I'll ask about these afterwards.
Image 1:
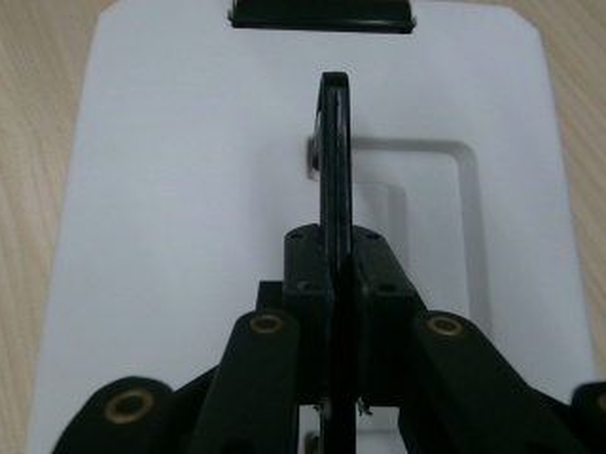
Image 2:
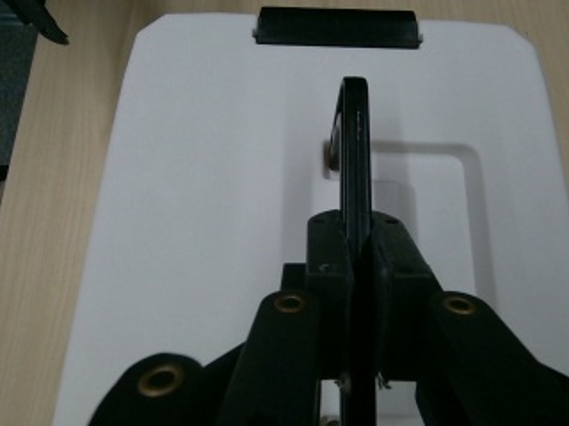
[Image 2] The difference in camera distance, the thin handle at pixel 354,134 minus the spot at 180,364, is 1.5 inches.
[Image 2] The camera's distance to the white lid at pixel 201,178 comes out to 5.3 inches.
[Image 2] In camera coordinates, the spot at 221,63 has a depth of 6.7 inches.
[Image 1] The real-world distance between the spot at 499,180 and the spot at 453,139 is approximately 0.8 inches.
